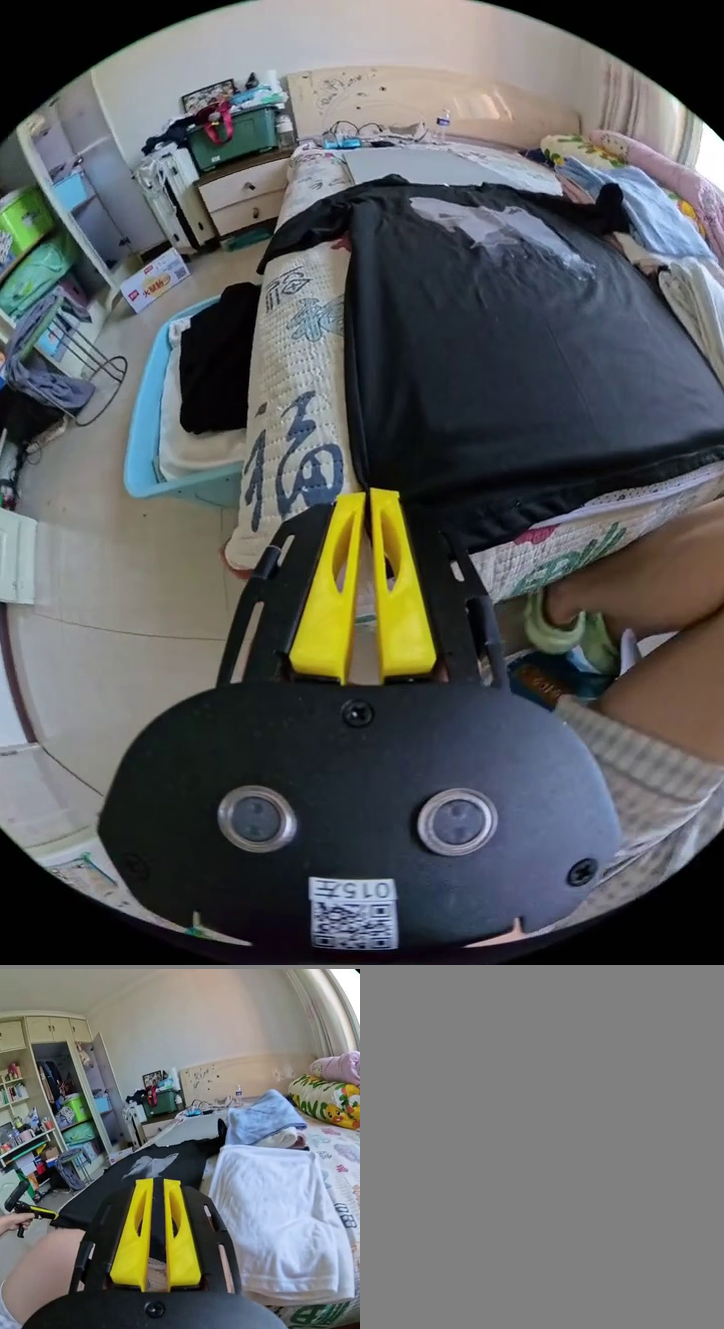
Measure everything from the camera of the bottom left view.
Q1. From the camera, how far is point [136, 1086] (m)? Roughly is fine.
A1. 3.99 m

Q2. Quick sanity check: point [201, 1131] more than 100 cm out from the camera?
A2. Yes

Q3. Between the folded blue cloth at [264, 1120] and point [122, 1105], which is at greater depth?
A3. Point [122, 1105]

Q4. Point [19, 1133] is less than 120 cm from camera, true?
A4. No

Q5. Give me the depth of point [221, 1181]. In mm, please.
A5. 560 mm

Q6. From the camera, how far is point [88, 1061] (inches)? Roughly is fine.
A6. 151 in

